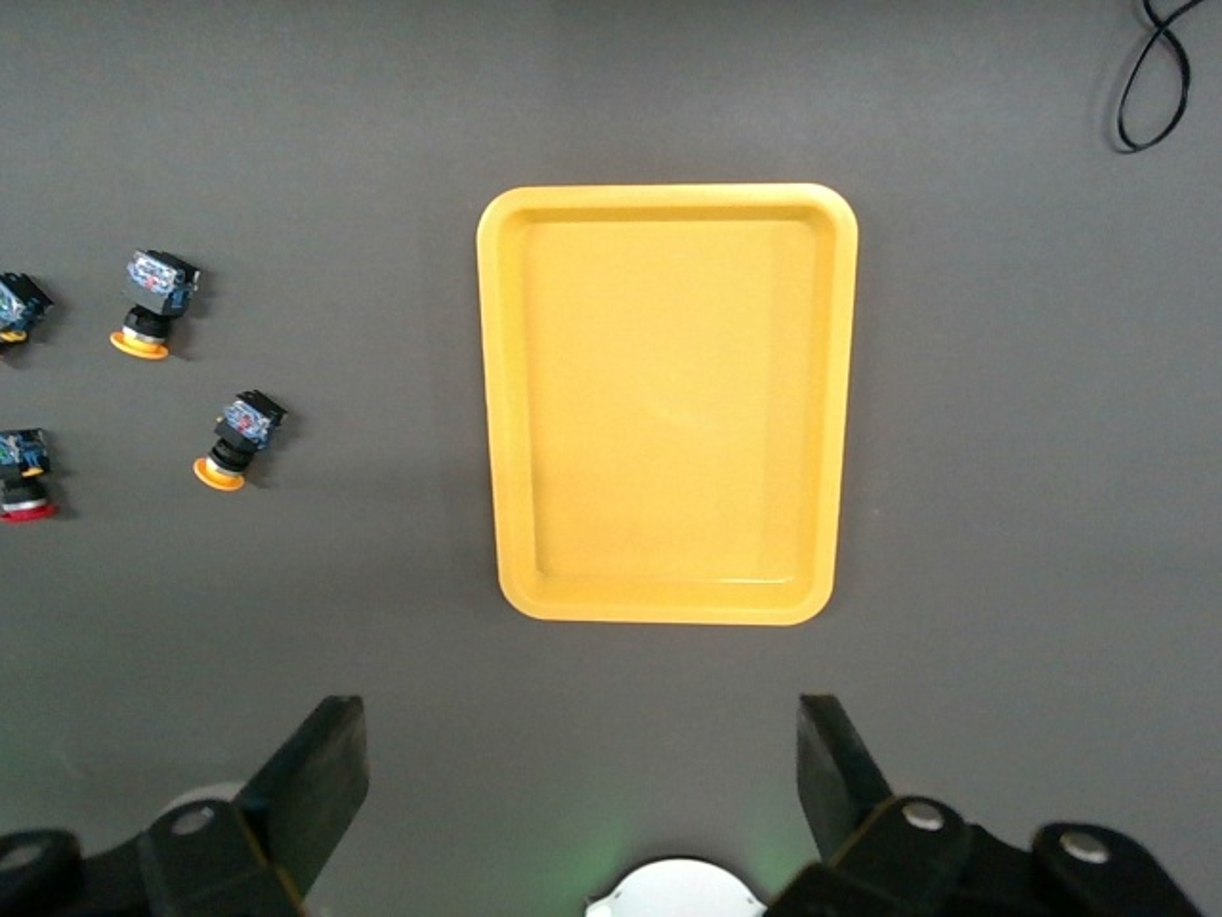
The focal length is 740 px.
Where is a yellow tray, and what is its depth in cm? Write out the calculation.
Location: (669, 404)
Edges: (667, 186), (667, 621)
Span in pixels = 621 − 186 = 435 px
True span ≈ 33.2 cm
Distance from the camera = focal length × true span ÷ span in pixels = 740 × 33.2 ÷ 435 = 56.5 cm
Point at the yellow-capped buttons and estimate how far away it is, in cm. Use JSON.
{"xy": [149, 302], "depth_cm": 56.0}
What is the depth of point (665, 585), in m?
0.615
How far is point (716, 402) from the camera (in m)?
0.570
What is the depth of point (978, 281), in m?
0.533
